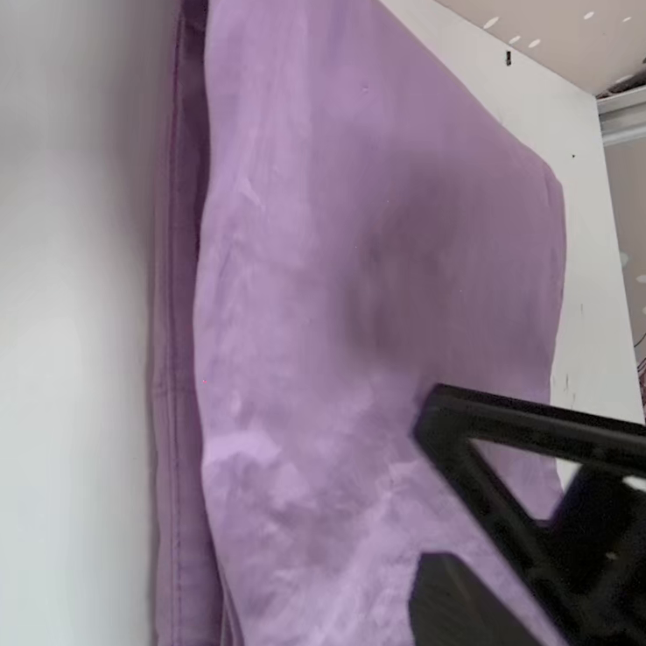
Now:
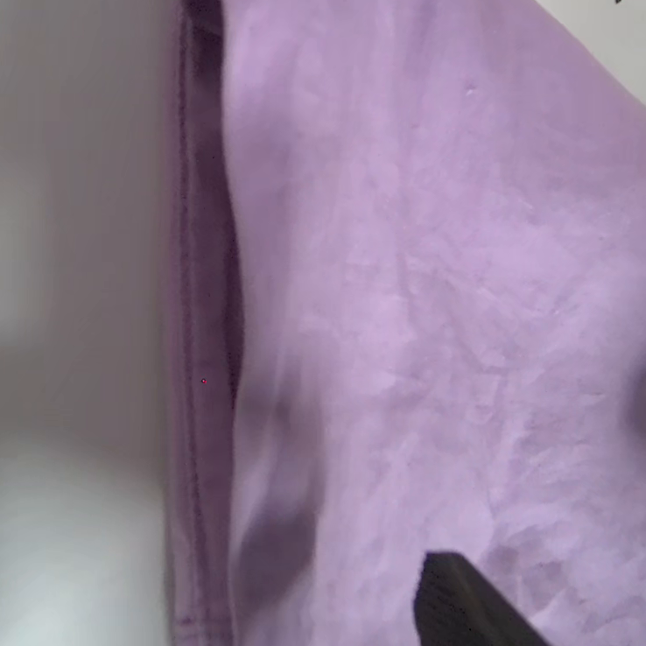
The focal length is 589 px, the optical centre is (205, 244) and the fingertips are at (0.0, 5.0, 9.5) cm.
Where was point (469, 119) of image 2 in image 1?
[363, 109]
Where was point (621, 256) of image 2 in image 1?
[482, 244]
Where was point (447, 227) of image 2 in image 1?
[342, 176]
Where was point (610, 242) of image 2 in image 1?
[474, 233]
